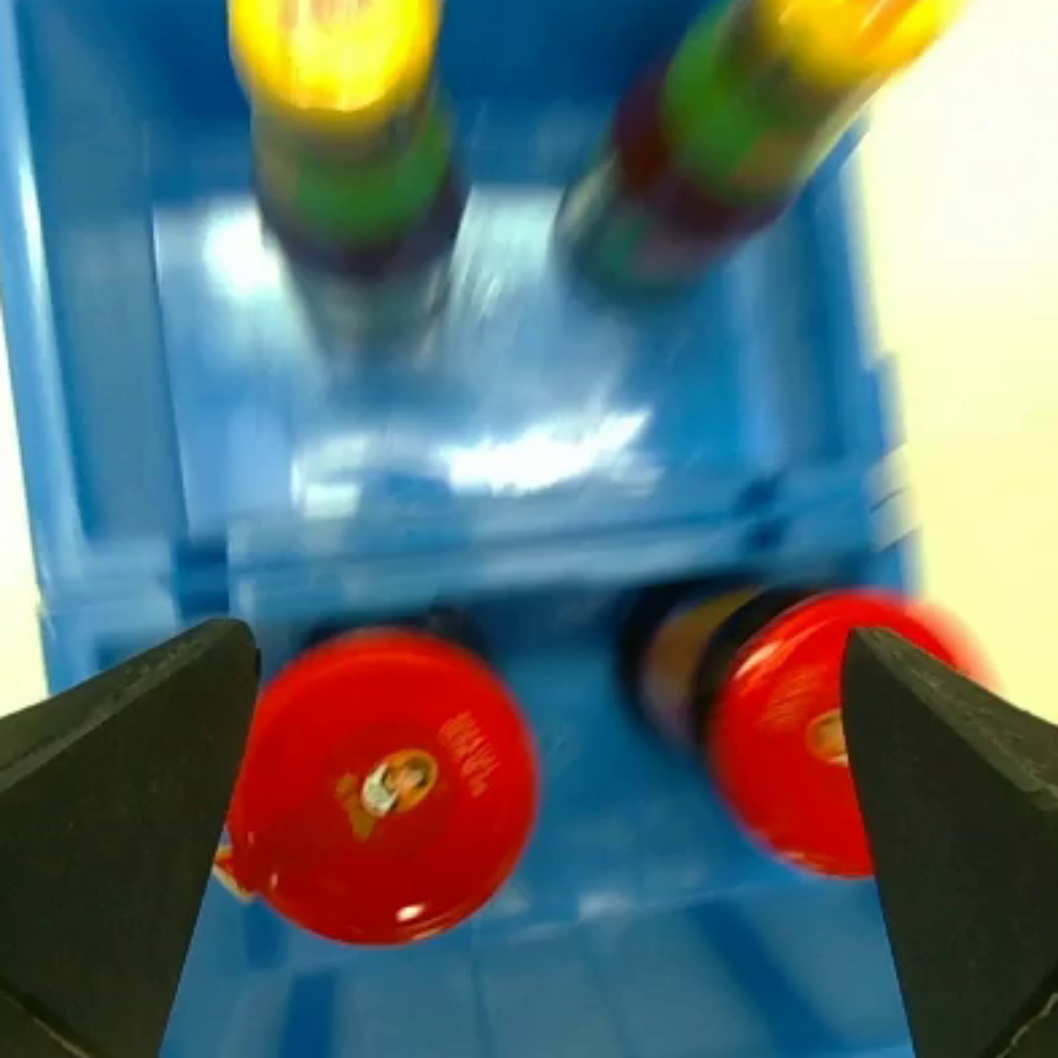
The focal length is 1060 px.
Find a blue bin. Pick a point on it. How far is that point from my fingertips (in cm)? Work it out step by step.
Where the fingertips would meet: at (542, 649), depth ≈ 14.9 cm
Blue bin: at (574, 450), depth ≈ 36.4 cm
Forward = object depth − fingertip depth = 36.4 − 14.9 = 21.5 cm
Right of the fingertips ≈ 0.3 cm
Down from the fingertips ≈ -4.4 cm
Straight-line distance = √(forward² + right² + down²) = √(21.5² + 0.3² + (-4.4)²) = 21.9 cm
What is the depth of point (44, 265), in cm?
23.4
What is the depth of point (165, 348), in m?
0.340
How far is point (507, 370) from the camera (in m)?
0.361
